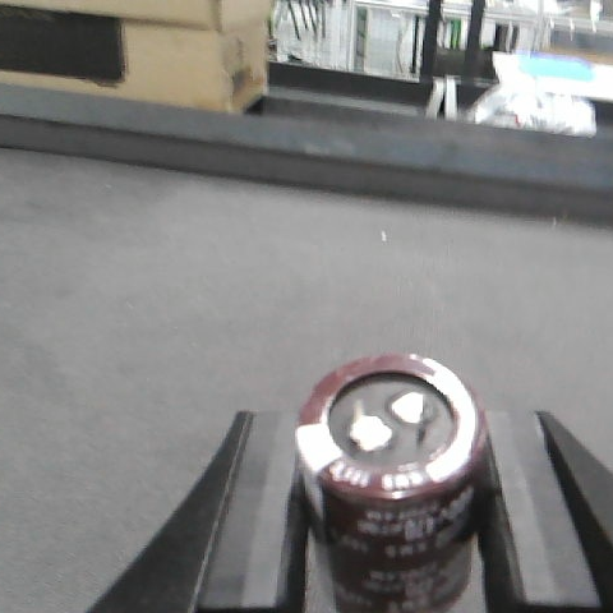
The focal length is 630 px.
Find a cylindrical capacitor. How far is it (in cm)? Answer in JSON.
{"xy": [390, 492], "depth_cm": 9.4}
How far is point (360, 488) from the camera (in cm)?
9.4
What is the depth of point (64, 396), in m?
0.42
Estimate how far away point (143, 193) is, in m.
0.73
